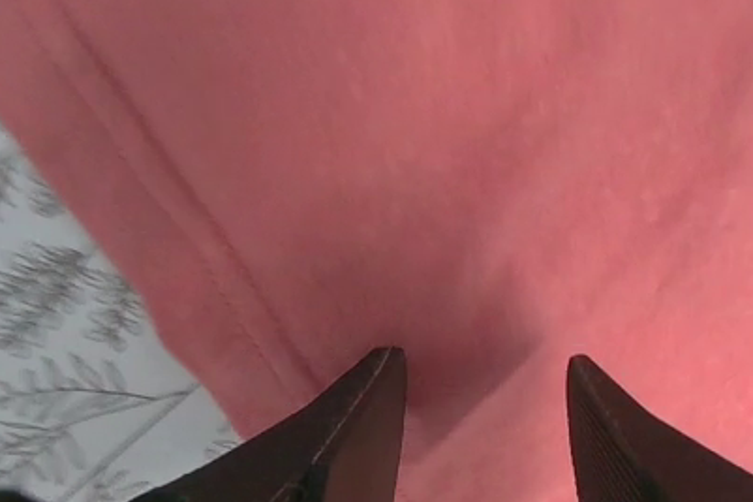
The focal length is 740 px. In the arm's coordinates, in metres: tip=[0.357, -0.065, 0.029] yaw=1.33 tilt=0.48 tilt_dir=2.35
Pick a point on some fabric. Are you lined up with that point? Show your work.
Fabric: at (716, 106)
Spot straight below the gripper: (465, 336)
Offset right in the picture ~ 0.053 m
Offset up in the picture ~ 0.047 m
Picture right, in the arm's axes = (cos(yaw), sin(yaw)) = (cos(1.33), sin(1.33)) = (0.238, 0.971)
Picture up, in the arm's axes = (-sin(yaw), cos(yaw)) = (-0.971, 0.238)
Move = offset right * picture right + offset up * picture up = 0.053 * (0.238, 0.971) + 0.047 * (-0.971, 0.238) = (-0.033, 0.063) m
New position = tip + move = (0.357, -0.065) + (-0.033, 0.063) = (0.324, -0.002) m
Length of the move = sqrt((-0.033)**2 + 0.063**2) = 0.071 m
Lined up (within 0.02 m)? 0.071 >= 0.02, so no
